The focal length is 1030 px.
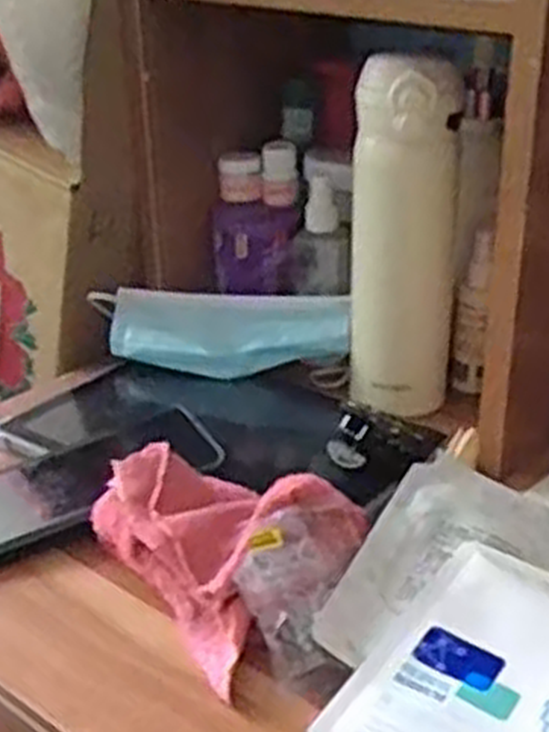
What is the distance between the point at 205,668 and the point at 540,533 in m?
0.198

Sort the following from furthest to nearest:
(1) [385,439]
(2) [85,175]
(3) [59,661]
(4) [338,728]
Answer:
(2) [85,175] > (1) [385,439] > (3) [59,661] > (4) [338,728]

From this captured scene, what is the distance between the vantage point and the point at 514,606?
48.2 centimetres

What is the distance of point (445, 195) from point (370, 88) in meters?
0.078

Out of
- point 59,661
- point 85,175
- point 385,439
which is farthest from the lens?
point 85,175

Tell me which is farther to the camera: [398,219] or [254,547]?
[398,219]

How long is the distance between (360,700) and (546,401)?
0.250 m

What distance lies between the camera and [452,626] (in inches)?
18.54

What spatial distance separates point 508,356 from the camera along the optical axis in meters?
0.563

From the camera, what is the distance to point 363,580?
484 mm

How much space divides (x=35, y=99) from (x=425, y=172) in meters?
0.269

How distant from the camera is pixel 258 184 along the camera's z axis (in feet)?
2.457

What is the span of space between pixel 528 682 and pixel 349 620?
3.26 inches

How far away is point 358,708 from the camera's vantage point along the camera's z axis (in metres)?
0.421

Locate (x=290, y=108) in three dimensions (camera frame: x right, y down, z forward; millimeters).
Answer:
(12, -185, 761)

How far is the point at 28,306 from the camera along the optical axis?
29.59 inches

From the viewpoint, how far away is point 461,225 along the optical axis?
65.4 centimetres

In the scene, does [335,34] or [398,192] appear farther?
[335,34]

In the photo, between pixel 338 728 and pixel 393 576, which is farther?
pixel 393 576

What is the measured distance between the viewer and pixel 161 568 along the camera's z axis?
49.5 cm

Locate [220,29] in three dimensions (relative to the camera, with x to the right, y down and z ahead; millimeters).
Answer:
(-36, -227, 719)

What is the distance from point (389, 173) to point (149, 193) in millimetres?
195

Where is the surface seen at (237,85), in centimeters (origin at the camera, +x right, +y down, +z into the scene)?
(-2.5, -19.4, 73.5)
